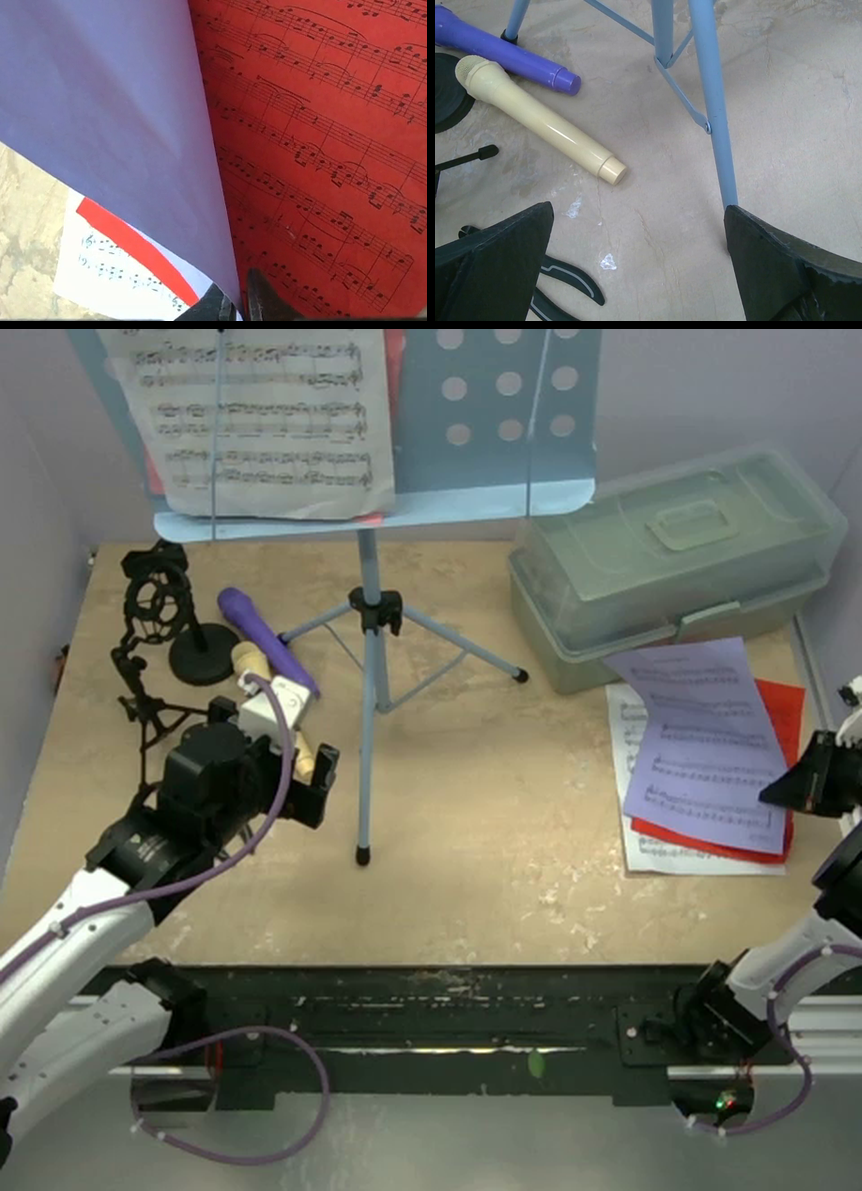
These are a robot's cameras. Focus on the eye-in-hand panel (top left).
Compare the depth of the red page at x=369, y=120 and the white page at x=124, y=275. Which is farther?
=> the white page
Could you estimate how far the spot at x=420, y=302 is from the camera? Measure in inches.
=> 6.5 inches
In this image, is the spot at x=264, y=0 over 6 inches away from the camera?
=> yes
Need the farther of the spot at x=322, y=314 and the spot at x=209, y=96 from the camera.
=> the spot at x=209, y=96
i need the depth for the spot at x=120, y=247
Measure in inches.
=> 10.5 inches
Tell me the distance between the camera and the spot at x=388, y=12. Measure in inches.
=> 6.8 inches
